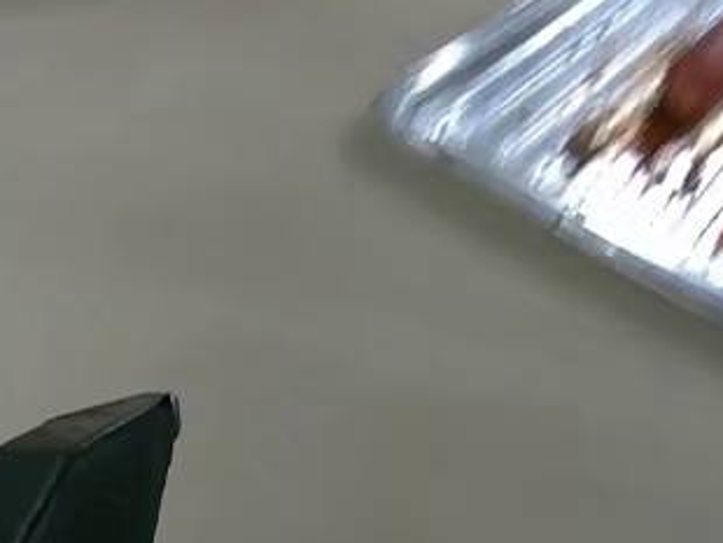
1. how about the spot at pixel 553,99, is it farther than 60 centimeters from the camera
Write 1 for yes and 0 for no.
0
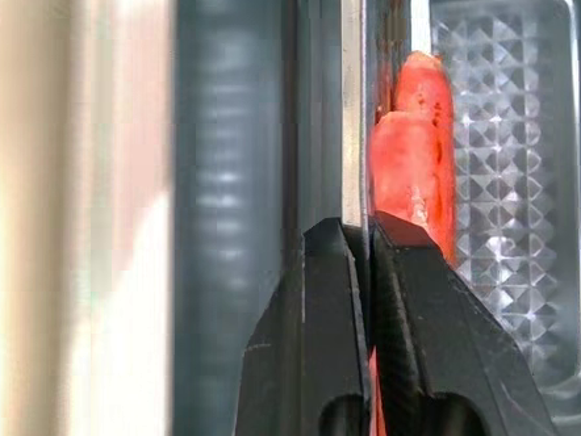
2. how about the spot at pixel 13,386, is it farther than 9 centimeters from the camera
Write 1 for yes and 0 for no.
1
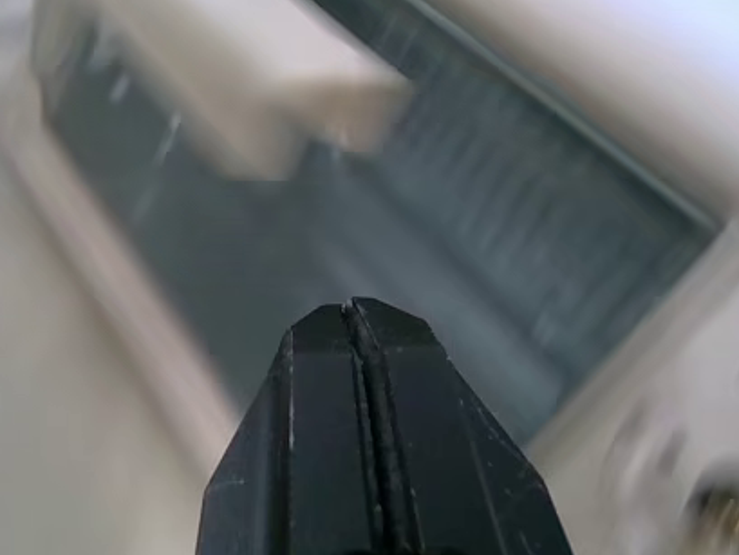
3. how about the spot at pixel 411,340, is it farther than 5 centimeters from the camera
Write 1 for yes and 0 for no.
1
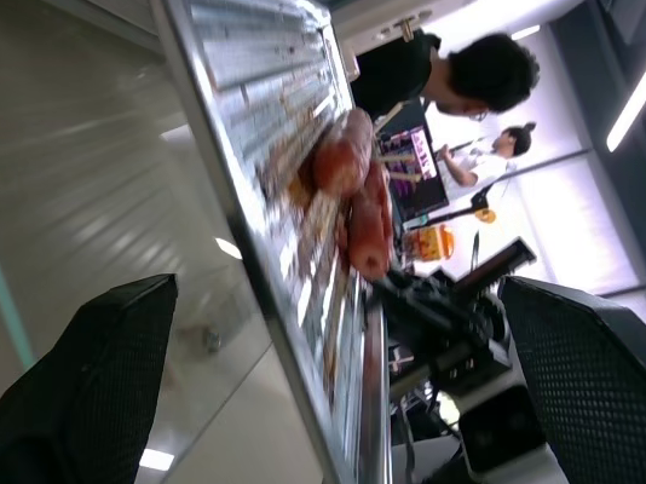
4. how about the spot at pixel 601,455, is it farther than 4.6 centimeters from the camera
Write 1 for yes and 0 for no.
1
